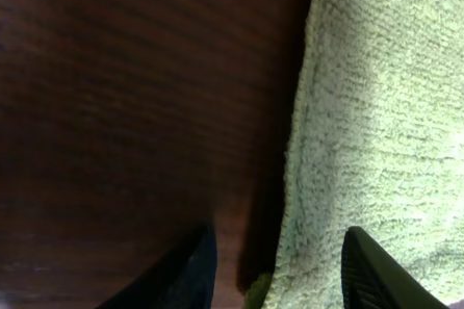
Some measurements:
[request] The cloth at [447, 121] — how far ahead of the fingertips along the approach axis? No need to be exact.
[reply] The cloth is 59 millimeters ahead.
[request] what correction lines the end effector up with the cloth? horizontal and vertical
No need to be exact.
[reply] 74 millimeters to the right and 9 millimeters up, then it's aligned.
